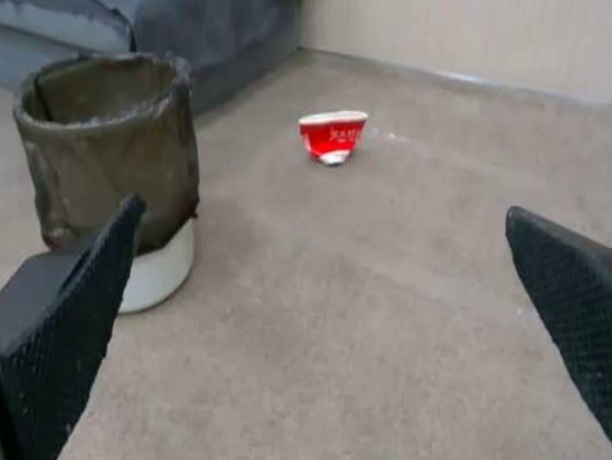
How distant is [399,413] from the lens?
55.5 cm

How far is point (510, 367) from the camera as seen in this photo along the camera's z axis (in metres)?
0.609

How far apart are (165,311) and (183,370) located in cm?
11.0

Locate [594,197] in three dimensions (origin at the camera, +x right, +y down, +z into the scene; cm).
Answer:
(62.0, -5.2, 93.0)

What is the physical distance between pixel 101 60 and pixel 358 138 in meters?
0.642

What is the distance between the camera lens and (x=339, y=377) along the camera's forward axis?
596 millimetres

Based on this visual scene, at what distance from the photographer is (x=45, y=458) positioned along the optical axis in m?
0.071

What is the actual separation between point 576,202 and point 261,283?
681 mm

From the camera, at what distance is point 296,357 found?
0.619 meters

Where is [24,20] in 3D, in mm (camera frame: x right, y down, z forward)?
(-788, -439, 1162)

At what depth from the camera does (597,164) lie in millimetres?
1033

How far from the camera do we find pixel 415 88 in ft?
4.569

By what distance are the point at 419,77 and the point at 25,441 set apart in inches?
59.66

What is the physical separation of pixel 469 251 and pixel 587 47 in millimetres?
815

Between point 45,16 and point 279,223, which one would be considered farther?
point 45,16

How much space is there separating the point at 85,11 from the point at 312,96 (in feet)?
2.130

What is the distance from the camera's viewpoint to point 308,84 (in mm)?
1421

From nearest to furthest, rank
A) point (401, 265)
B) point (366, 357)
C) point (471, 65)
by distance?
1. point (366, 357)
2. point (401, 265)
3. point (471, 65)

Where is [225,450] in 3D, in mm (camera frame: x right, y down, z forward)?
(-98, 200, 515)

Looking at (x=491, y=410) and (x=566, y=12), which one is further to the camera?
(x=566, y=12)

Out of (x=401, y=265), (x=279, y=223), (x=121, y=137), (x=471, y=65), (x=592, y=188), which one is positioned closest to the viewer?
(x=121, y=137)

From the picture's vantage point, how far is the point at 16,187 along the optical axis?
3.187ft

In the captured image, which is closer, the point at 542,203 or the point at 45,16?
the point at 542,203
